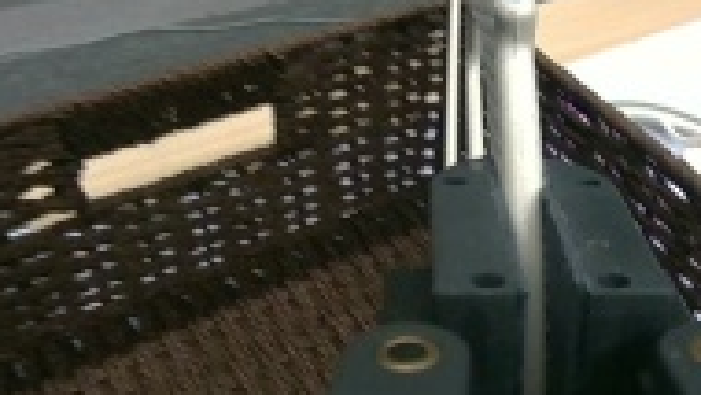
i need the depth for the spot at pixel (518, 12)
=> 97 mm.
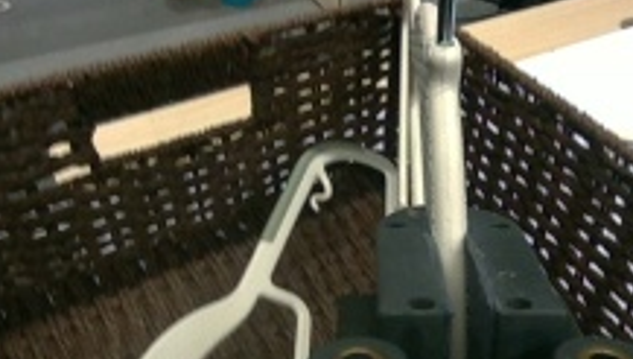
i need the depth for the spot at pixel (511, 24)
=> 604 mm.
